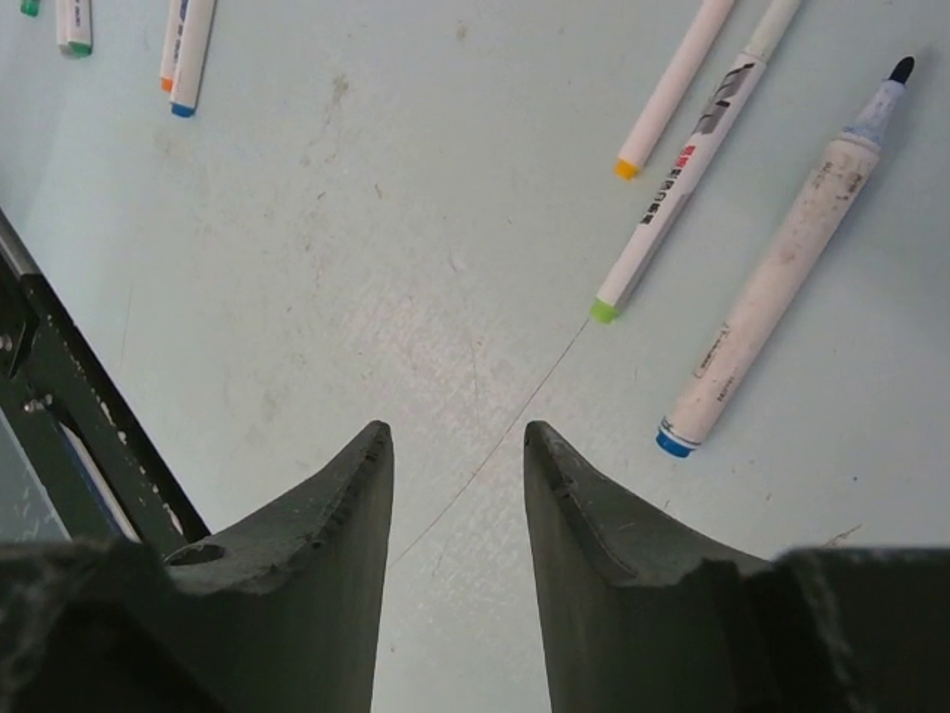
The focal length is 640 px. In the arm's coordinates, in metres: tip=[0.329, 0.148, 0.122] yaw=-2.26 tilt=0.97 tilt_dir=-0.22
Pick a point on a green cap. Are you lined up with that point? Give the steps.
Green cap: at (604, 312)
Spot straight below the gripper: (625, 386)
Gap right in the image ≈ -0.005 m
Gap up in the image ≈ 0.028 m
Image right, in the arm's axes = (cos(yaw), sin(yaw)) = (cos(-2.26), sin(-2.26)) = (-0.636, -0.772)
Image up, in the arm's axes = (-sin(yaw), cos(yaw)) = (0.772, -0.636)
Move = gap right × image right + gap up × image up = -0.005 × (-0.636, -0.772) + 0.028 × (0.772, -0.636) = (0.025, -0.014) m
Target = tip + move = (0.329, 0.148) + (0.025, -0.014) = (0.354, 0.134) m
Distance to move = √(0.025² + (-0.014)²) = 0.029 m
Lined up (within 0.02 m)? 0.029 ≥ 0.02, so no
